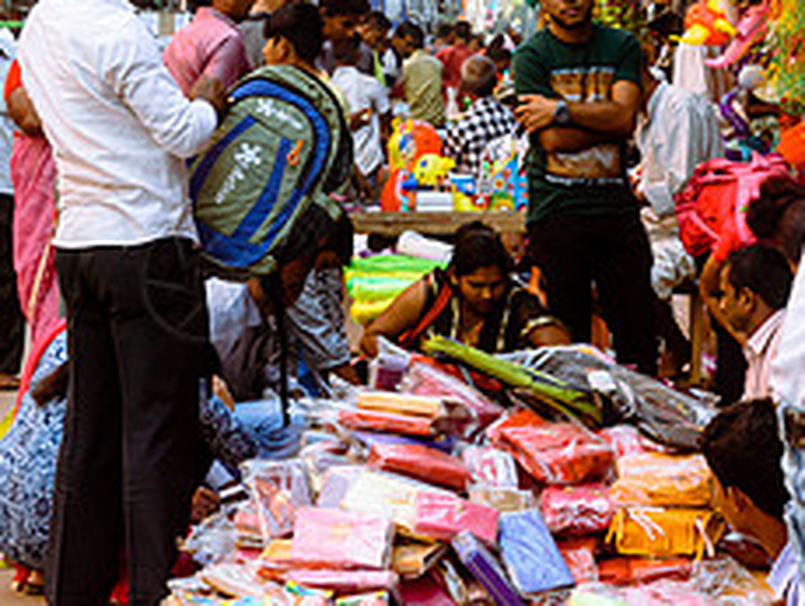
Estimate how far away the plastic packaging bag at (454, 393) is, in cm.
618.0
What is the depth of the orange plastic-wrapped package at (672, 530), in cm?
521.5
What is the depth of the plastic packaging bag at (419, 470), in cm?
544.1
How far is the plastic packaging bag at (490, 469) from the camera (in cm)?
561.9
